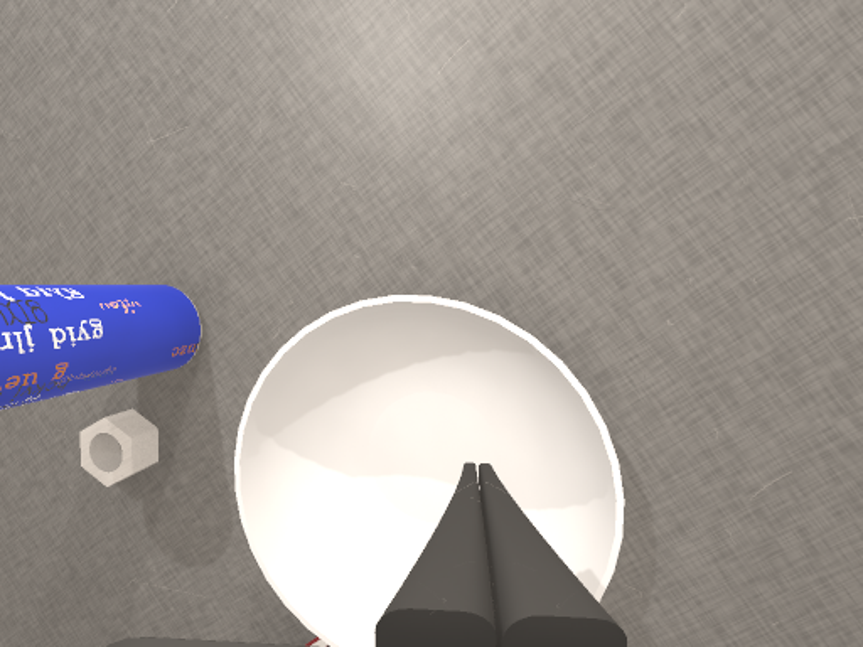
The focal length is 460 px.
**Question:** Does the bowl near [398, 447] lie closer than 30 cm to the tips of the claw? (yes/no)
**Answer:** yes

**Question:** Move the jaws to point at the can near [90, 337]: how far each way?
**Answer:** 17.2 cm left; 0.7 cm up

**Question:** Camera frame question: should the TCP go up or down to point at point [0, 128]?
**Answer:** up

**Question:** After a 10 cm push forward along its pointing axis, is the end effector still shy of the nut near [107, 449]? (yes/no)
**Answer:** yes

